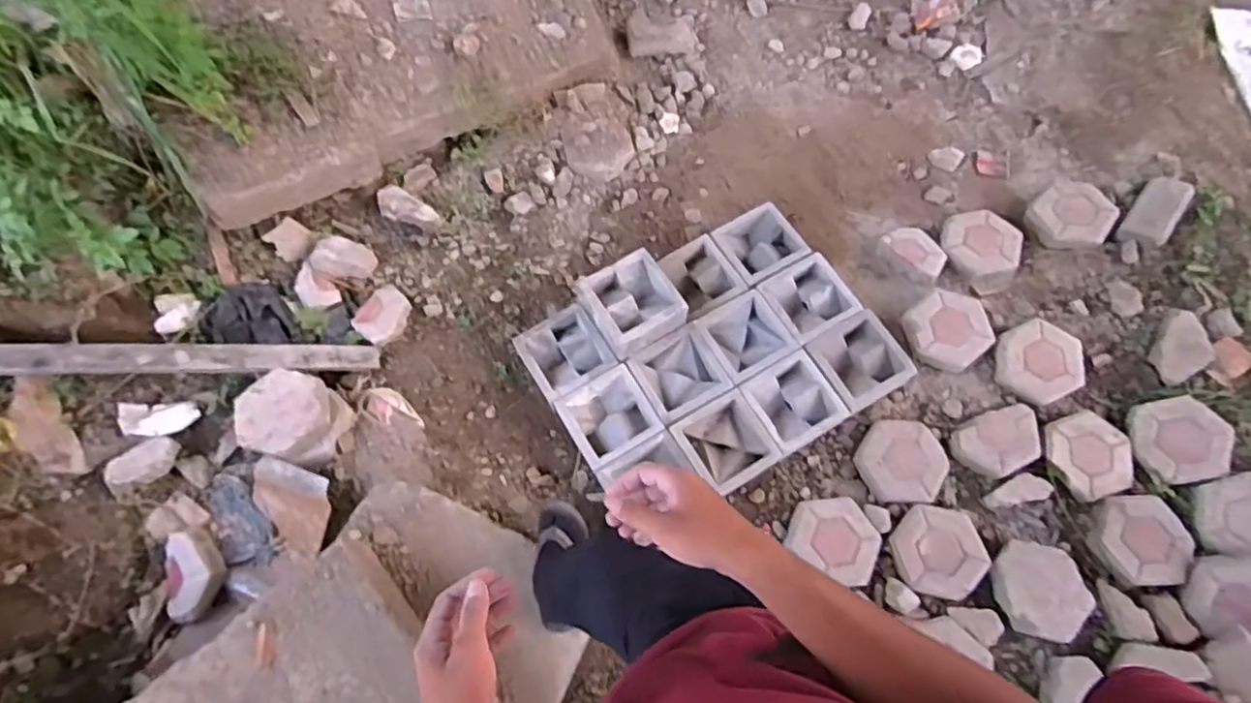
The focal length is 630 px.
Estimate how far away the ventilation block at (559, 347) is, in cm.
162.9
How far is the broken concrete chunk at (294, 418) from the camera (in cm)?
152.7
